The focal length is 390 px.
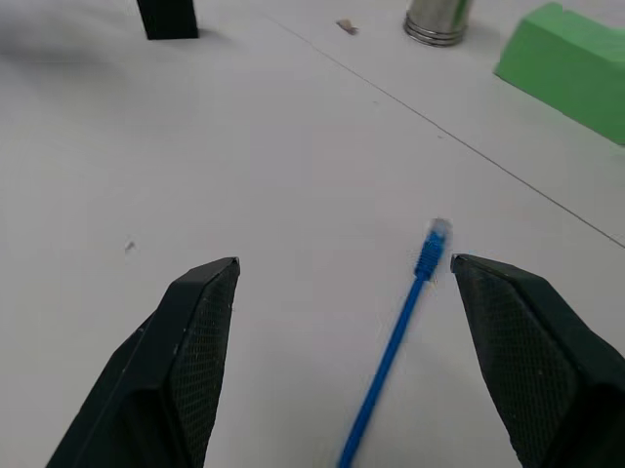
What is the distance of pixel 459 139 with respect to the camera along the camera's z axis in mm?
292

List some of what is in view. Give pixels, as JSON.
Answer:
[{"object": "cable", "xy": [390, 342]}]

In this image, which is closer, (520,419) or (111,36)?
(520,419)

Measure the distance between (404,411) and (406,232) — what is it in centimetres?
10.2

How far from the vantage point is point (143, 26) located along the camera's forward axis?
13.34 inches

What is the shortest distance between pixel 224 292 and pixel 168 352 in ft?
0.091

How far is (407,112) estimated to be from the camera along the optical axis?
0.305m

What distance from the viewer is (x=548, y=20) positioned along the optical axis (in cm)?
30.7

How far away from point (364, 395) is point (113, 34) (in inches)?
13.67

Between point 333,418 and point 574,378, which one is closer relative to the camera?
point 574,378

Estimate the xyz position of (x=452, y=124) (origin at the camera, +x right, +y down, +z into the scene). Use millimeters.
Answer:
(114, -86, 302)

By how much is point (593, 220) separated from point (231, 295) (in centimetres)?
26.4

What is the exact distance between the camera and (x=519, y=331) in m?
0.072

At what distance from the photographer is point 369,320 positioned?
195mm

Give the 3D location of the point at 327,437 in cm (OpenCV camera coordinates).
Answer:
(0.8, 8.5, 15.9)

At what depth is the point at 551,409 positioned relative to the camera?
63 millimetres

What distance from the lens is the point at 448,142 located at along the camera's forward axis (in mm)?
288

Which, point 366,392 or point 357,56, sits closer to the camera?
point 366,392
